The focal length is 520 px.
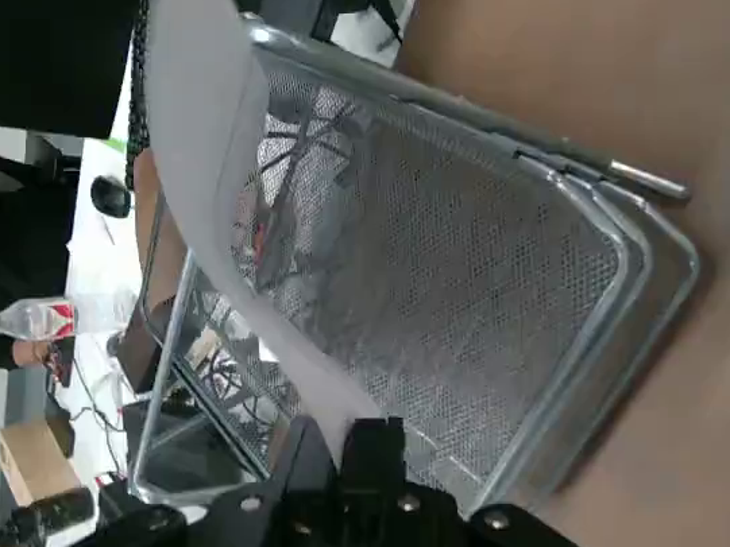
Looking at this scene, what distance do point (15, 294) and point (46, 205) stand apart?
0.278 m

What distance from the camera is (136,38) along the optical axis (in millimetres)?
800

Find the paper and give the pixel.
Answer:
(236,222)

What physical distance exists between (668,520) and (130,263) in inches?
34.82

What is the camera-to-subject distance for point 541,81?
1.352ft

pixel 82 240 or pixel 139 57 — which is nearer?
pixel 139 57

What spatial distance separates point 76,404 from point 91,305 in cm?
41.6

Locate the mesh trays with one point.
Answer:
(485, 291)

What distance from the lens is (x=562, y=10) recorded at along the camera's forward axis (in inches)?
15.68

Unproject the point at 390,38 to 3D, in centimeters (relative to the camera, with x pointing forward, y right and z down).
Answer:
(52.5, 2.6, -23.6)

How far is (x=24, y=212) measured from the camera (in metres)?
1.551

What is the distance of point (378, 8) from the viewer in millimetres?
503

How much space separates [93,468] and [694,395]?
1179mm

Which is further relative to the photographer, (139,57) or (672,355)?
(139,57)

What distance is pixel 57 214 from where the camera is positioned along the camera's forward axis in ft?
5.253

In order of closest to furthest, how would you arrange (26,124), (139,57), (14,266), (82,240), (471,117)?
(471,117)
(26,124)
(139,57)
(82,240)
(14,266)

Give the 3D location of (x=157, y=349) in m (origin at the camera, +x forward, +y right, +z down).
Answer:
(0.757, -0.299, 0.110)

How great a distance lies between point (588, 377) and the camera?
1.280 feet

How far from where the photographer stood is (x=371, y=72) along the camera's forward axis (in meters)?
0.247
